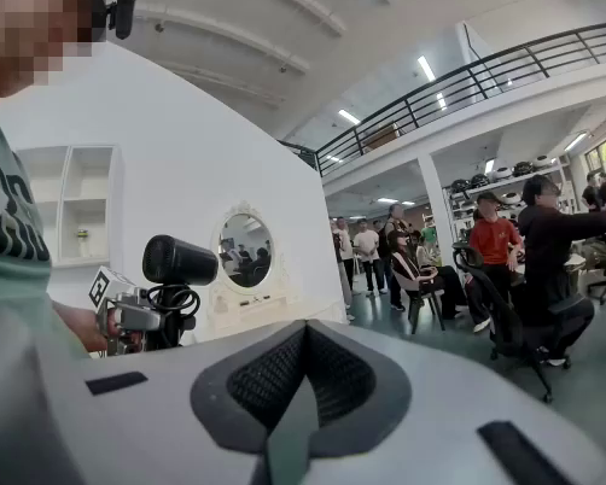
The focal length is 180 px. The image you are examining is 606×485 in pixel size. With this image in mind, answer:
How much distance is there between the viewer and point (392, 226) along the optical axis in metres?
2.450

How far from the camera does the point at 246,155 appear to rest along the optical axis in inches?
58.87

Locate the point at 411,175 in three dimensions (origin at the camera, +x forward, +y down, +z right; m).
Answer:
(3.820, -1.580, 2.584)

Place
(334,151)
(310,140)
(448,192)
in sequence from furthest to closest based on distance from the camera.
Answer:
(310,140) > (334,151) > (448,192)

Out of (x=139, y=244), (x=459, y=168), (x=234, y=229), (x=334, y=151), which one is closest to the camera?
(x=139, y=244)

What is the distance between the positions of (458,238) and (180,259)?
11.398 feet

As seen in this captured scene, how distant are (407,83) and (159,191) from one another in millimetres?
6669

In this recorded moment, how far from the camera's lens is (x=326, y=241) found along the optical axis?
2.008 meters

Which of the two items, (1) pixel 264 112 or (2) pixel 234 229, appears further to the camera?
(1) pixel 264 112

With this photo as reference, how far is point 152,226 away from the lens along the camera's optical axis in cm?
98.7

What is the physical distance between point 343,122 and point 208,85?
468.2cm

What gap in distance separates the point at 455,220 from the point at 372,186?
231.0 cm

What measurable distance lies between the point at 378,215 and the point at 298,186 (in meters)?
5.740

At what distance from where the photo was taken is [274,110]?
212.00 inches

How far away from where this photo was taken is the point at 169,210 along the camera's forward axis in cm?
106.3

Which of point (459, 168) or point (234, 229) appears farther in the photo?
point (459, 168)

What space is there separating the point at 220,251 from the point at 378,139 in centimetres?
370.9

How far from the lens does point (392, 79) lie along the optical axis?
386.3cm

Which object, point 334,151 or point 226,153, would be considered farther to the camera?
point 334,151

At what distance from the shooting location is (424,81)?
3.591 m

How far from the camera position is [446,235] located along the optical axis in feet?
8.171

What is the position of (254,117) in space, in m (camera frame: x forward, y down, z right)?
(5.538, -4.402, -1.743)

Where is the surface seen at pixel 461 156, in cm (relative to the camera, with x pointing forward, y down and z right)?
(270.1, -167.1, 314.9)
